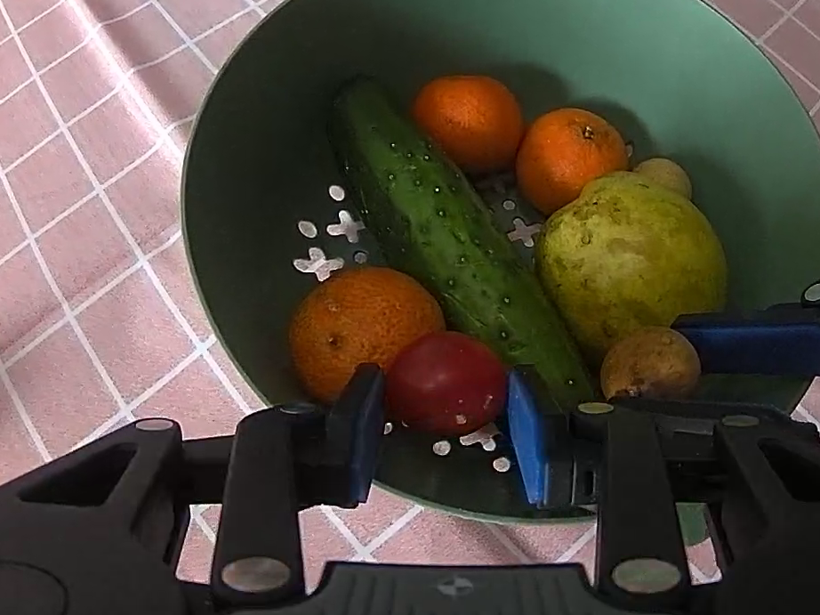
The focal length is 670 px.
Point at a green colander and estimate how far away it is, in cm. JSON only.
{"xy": [628, 4], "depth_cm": 23.4}
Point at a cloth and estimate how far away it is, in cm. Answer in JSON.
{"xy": [3, 270], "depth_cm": 24.0}
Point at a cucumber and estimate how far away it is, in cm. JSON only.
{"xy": [450, 236], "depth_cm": 20.3}
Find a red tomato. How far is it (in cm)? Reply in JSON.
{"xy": [447, 383], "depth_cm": 14.5}
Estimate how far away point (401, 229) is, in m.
0.208
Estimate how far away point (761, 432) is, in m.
0.091
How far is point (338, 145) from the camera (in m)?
0.231
